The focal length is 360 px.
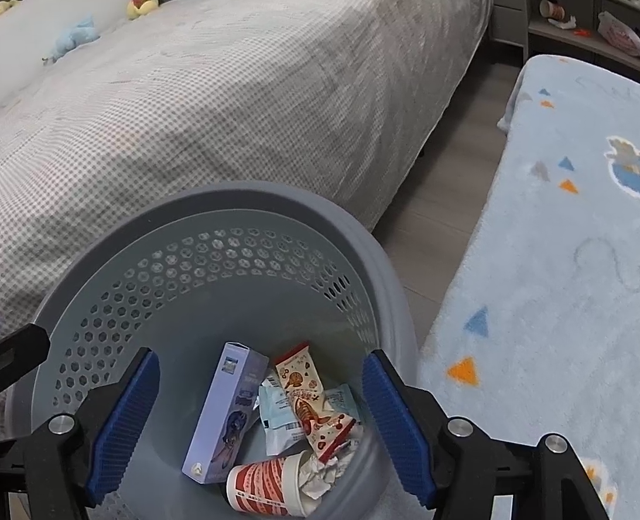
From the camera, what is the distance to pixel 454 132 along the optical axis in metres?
0.976

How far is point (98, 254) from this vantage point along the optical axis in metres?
0.243

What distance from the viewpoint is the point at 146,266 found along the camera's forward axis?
275 mm

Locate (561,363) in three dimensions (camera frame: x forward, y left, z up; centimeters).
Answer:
(15.3, -13.0, -5.3)

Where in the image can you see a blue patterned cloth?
(613, 233)

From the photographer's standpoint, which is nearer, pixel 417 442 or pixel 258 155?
pixel 417 442

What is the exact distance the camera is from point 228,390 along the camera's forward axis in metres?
0.332

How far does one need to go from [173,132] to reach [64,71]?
0.785 meters

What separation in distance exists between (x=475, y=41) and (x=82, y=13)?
166.3cm

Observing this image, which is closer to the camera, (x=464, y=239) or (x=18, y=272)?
(x=18, y=272)

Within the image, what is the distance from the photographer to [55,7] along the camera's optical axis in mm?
986

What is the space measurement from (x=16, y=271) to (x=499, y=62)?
66.64 inches

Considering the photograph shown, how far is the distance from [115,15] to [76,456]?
1925 millimetres

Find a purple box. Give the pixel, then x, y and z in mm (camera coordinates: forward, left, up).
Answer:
(223,411), at (324, 92, -151)

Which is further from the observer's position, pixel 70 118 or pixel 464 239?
pixel 464 239

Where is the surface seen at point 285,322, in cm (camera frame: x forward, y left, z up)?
(34.3, 3.3, -6.1)

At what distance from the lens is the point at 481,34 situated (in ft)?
3.206

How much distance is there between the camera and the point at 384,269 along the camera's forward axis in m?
0.172

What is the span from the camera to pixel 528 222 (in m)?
0.211

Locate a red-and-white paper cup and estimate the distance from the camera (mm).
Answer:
[264,479], 291 mm
